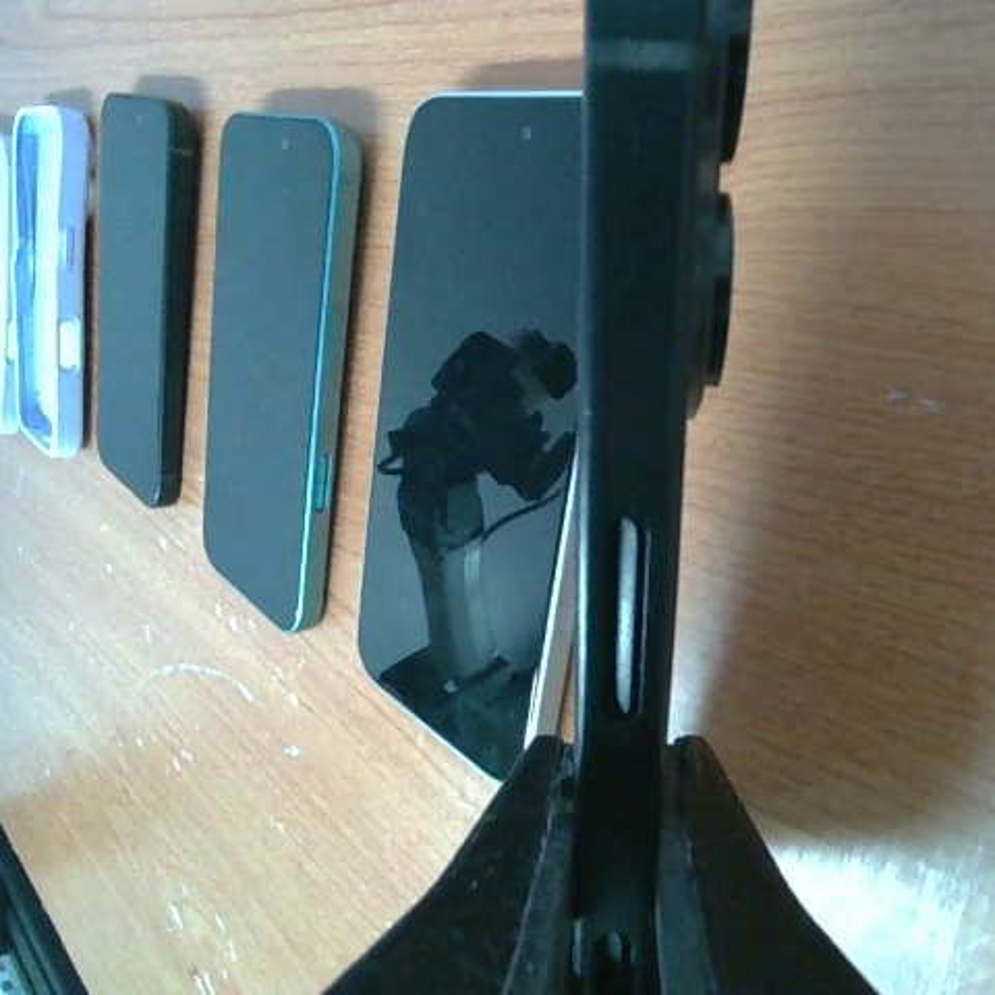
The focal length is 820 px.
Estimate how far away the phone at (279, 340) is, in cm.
23.7
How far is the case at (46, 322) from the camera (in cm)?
36.9
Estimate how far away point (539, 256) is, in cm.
16.0
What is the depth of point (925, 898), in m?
0.128
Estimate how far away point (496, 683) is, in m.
0.182
